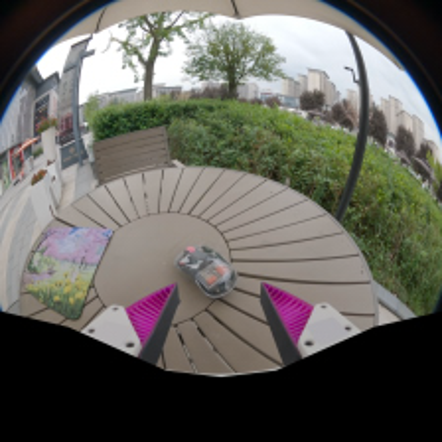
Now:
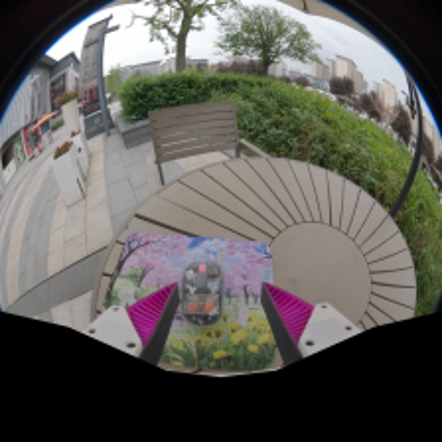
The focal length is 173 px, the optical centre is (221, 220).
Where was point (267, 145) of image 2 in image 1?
[221, 166]
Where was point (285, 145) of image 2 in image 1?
[236, 163]
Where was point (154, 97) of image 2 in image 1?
[120, 127]
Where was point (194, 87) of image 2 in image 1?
[156, 116]
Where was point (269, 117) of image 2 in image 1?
[223, 138]
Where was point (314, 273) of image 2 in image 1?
[141, 253]
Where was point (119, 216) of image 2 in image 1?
hidden
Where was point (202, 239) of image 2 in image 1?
[77, 229]
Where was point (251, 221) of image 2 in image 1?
[113, 216]
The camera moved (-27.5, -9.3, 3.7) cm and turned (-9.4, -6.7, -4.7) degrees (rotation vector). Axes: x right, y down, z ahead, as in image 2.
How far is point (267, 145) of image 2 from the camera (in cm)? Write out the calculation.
Same point in image 1: (221, 166)
Lens distortion: too large to triangulate
Depth by eye ≈ 207.9 cm
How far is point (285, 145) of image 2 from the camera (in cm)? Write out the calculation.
Same point in image 1: (236, 163)
Lens distortion: too large to triangulate
Depth by eye ≈ 186.6 cm
